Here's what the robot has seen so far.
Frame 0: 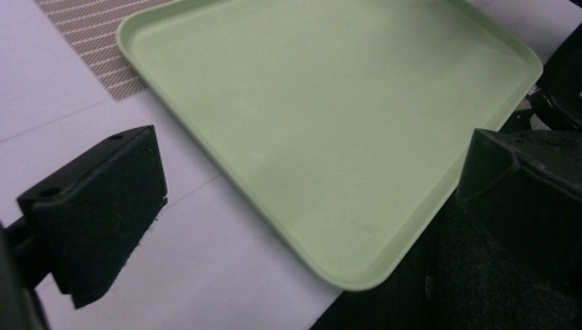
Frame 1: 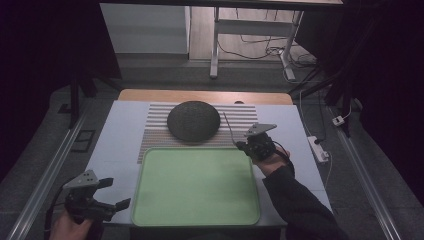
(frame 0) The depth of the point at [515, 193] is 66 mm.
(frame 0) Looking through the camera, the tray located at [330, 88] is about 256 mm away.
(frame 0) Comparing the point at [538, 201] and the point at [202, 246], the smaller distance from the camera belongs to the point at [538, 201].
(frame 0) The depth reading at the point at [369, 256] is 190 mm.
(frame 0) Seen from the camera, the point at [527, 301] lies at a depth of 204 mm.
